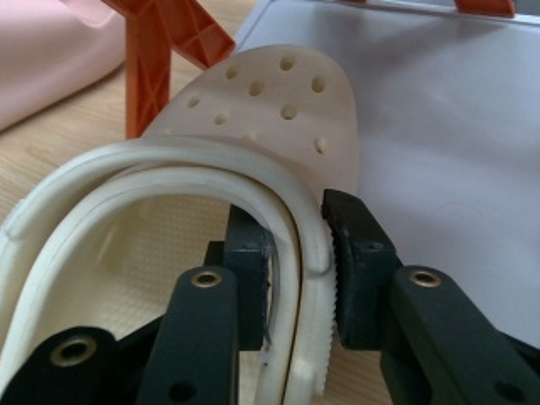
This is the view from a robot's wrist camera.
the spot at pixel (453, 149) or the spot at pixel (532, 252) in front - the spot at pixel (532, 252)
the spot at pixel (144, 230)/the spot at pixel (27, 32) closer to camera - the spot at pixel (144, 230)
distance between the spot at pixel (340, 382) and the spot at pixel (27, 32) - 0.274m
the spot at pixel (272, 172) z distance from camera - 0.085m
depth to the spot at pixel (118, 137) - 0.247m
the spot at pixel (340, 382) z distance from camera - 0.157m
